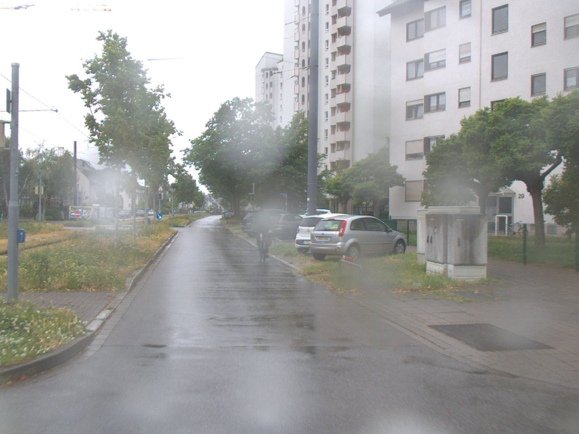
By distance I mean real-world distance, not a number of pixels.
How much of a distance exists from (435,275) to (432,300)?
7.17 feet

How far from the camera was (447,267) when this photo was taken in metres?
14.4

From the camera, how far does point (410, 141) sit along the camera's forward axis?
45276 millimetres

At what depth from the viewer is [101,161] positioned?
18.5 m

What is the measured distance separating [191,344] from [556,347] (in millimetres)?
4235

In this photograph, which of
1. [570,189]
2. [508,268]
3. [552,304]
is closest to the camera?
[552,304]

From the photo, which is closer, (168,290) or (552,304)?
(552,304)

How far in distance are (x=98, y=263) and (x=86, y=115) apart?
6.30 meters

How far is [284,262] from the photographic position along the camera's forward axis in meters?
19.6

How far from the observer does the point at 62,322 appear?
686cm

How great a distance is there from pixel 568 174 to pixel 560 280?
654cm

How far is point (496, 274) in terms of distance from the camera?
14.1m

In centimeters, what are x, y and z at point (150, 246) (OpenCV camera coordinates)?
(-472, 95, 2083)

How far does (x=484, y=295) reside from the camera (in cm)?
1144

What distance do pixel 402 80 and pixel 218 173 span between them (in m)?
35.5

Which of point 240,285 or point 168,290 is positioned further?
point 240,285

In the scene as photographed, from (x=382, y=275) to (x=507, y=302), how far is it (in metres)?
3.23

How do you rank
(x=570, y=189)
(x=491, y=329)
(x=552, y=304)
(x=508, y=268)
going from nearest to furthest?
(x=491, y=329), (x=552, y=304), (x=508, y=268), (x=570, y=189)

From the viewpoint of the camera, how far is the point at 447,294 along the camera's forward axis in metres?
11.6

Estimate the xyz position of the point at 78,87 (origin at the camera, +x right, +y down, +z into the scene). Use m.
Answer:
(-6.40, -3.74, 18.56)

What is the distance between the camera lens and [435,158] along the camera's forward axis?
2563cm

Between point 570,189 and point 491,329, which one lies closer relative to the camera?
point 491,329

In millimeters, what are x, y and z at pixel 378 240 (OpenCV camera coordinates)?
(2984, 750, 20946)
